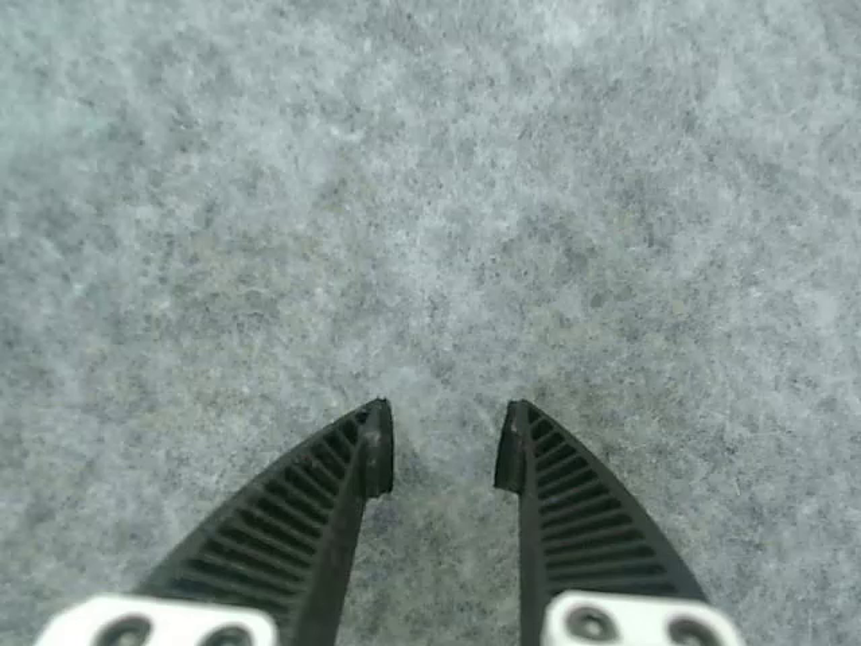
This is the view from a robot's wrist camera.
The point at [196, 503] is zero centimetres above the floor.
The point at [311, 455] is two centimetres above the floor.
